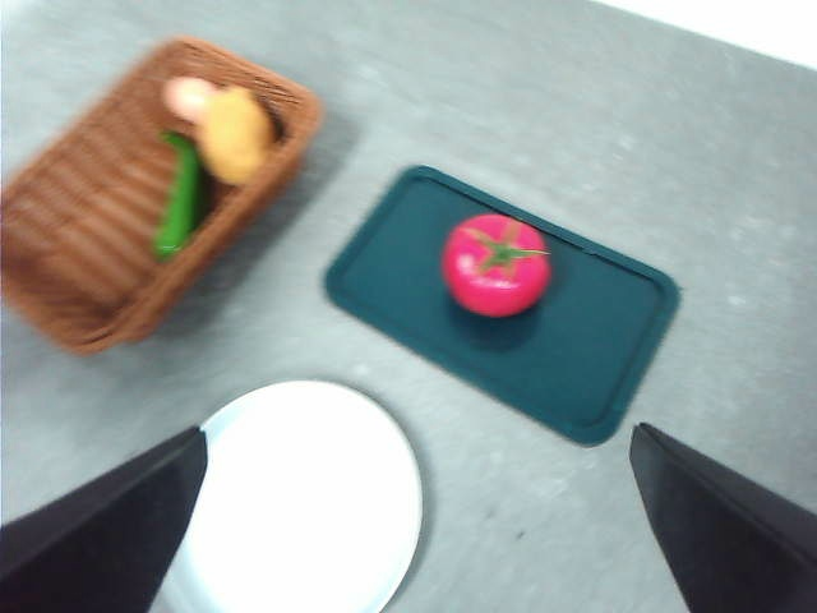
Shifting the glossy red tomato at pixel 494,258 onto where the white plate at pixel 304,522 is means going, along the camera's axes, 13.8 centimetres to the left, 19.1 centimetres down and 0.8 centimetres back.
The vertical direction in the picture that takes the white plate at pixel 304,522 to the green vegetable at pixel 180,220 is up.
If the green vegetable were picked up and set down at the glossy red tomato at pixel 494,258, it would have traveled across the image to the right.
